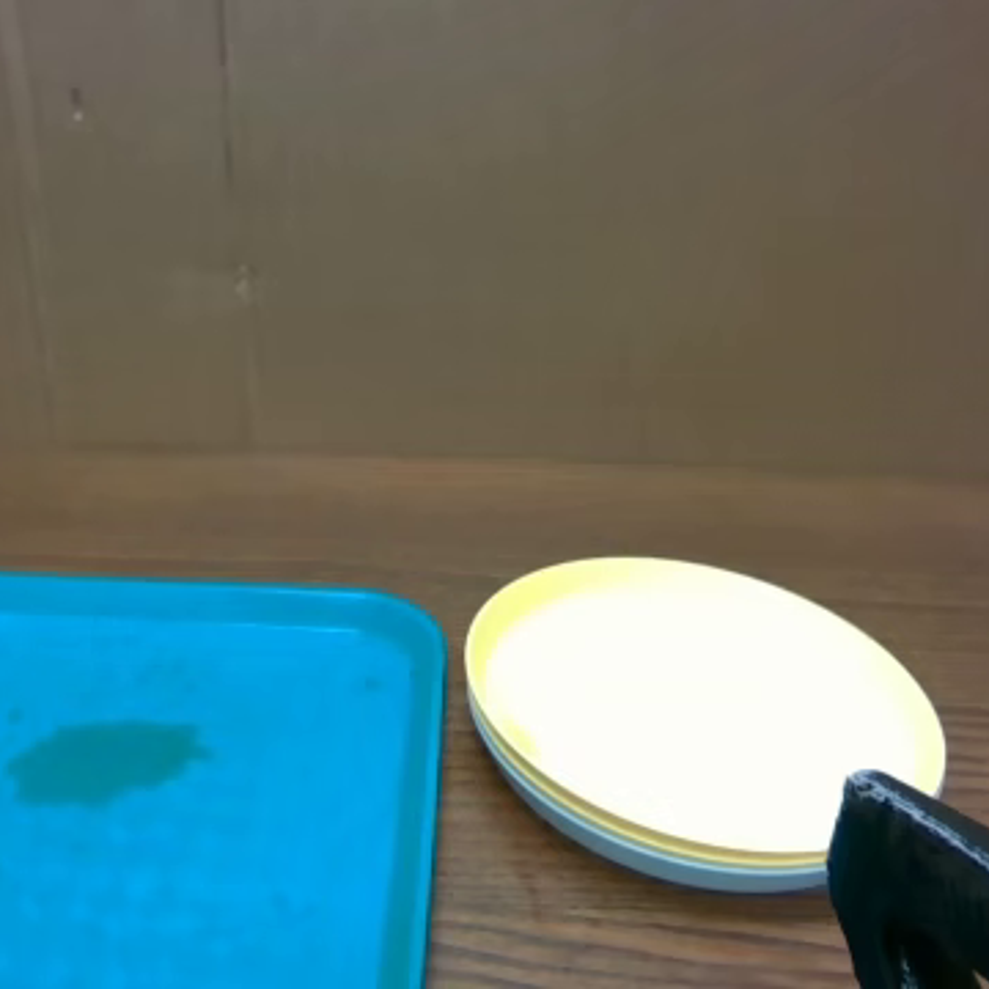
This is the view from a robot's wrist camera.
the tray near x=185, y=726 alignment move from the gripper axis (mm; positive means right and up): [-92, -175]
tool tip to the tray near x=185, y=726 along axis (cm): 22.7
